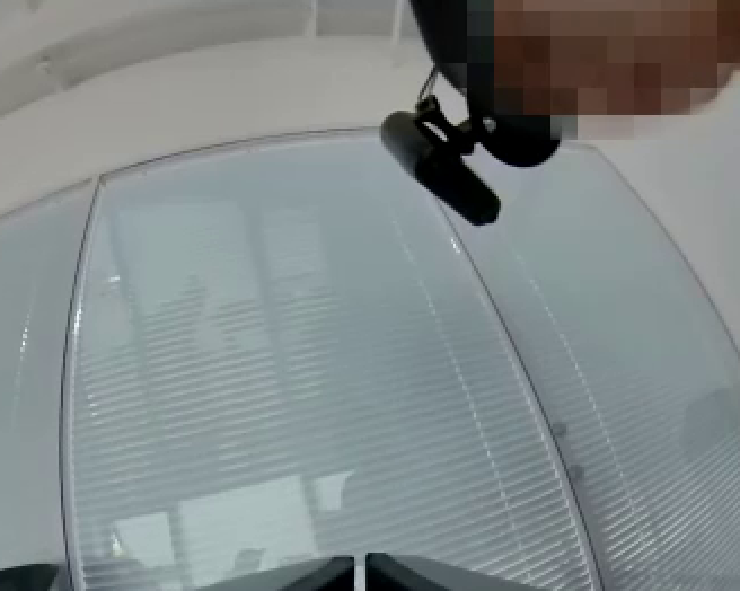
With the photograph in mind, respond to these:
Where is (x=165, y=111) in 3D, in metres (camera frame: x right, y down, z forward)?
(-0.836, -0.830, 1.326)

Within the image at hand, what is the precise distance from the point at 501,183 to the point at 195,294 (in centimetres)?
108.7

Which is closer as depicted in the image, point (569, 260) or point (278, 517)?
point (278, 517)

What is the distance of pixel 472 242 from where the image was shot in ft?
3.39

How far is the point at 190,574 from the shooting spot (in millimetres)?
445

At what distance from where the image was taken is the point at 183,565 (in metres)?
0.45

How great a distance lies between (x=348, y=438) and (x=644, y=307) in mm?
1083

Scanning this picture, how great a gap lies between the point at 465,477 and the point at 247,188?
102.2 cm

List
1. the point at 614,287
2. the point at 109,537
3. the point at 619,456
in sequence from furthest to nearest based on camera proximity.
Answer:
the point at 614,287, the point at 619,456, the point at 109,537

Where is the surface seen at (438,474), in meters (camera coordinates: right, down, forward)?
(0.146, 0.361, 0.622)

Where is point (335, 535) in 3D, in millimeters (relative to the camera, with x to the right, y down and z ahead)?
(-66, 446, 527)

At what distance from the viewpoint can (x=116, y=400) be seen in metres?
0.63

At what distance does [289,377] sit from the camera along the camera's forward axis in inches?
28.02

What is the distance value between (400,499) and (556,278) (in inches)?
31.84

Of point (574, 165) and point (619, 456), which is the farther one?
point (574, 165)

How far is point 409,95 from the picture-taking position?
5.084ft

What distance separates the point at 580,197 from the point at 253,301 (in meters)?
1.30

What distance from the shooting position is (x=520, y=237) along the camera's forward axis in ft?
3.56

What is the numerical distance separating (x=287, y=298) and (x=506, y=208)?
80.2cm

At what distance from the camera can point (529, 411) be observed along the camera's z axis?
0.73 meters

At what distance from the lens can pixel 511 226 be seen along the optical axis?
3.640 feet

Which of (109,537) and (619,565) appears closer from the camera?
(109,537)

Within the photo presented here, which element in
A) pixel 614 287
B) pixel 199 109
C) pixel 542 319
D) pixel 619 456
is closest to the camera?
pixel 619 456
